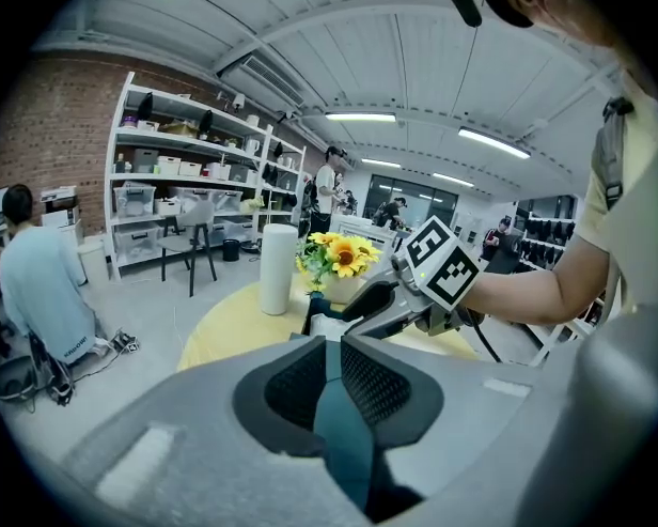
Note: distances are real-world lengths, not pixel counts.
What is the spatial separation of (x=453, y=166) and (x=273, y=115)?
15.547 ft

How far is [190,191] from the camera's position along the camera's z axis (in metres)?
1.400

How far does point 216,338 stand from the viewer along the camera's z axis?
0.219m

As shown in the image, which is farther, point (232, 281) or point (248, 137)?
point (248, 137)

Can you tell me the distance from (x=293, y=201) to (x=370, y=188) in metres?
3.106

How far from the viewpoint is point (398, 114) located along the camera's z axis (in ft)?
6.668

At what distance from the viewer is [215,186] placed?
77.13 inches

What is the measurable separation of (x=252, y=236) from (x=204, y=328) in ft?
8.364

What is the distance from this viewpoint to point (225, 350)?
208 millimetres

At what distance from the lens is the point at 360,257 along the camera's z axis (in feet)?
1.171

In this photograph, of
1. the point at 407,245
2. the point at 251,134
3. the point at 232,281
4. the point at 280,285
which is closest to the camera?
the point at 407,245

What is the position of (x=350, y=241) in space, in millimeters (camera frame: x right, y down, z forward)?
(52, -54, 379)

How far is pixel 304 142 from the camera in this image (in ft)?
11.978

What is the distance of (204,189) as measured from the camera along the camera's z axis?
1512 millimetres

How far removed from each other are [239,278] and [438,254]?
1.959 metres

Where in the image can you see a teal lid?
(346, 449)

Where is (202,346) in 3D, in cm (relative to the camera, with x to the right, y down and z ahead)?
(-19.3, 13.0, 19.5)

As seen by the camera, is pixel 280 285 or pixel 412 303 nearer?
pixel 412 303
